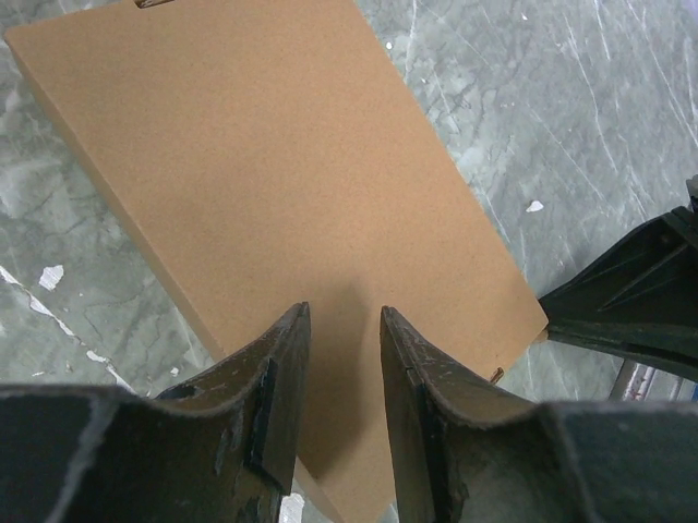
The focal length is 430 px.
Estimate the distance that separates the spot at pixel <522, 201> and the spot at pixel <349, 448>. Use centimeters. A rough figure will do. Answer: Just about 19 cm.
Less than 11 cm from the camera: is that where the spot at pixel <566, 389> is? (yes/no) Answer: No.
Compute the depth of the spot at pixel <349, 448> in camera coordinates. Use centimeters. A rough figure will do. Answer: 15 cm.
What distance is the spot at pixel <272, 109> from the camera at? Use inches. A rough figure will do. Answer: The camera is 6 in from the spot at pixel <272, 109>.
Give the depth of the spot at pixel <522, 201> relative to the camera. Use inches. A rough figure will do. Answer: Close to 10 in.
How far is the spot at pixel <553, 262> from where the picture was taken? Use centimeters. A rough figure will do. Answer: 27 cm from the camera.
